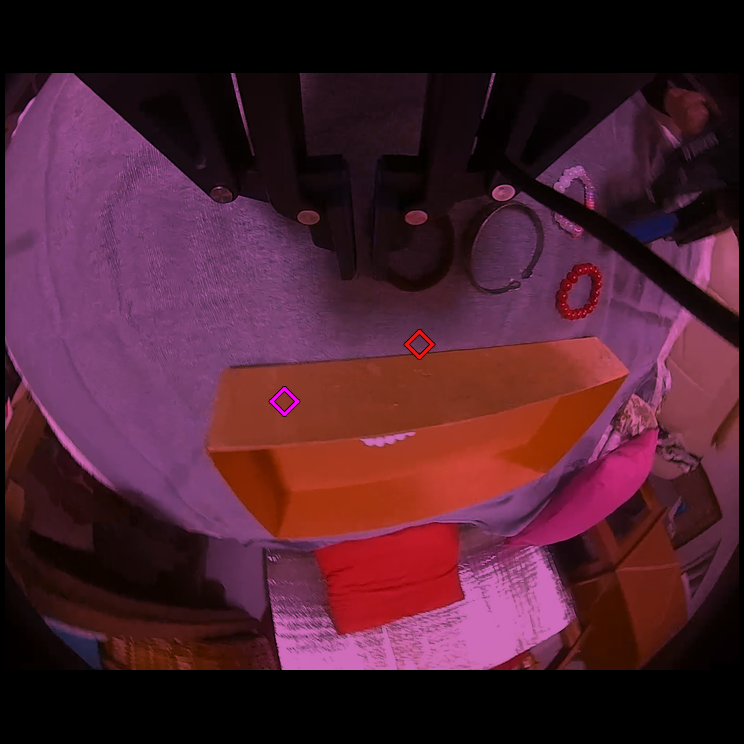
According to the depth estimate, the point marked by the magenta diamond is 150 millimeters from the camera.
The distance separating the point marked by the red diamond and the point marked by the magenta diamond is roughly 95 millimeters.
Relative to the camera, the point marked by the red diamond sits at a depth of 189 millimeters.
